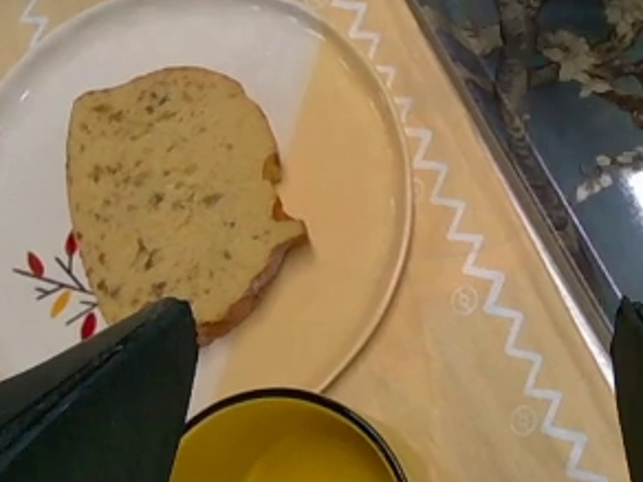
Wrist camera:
**Width of the bread near (170, 148) please. Tell me briefly.**
roughly 0.08 m

**What is the distance between the camera and the bread near (170, 148)? Tell me briefly.**
Close to 0.35 m.

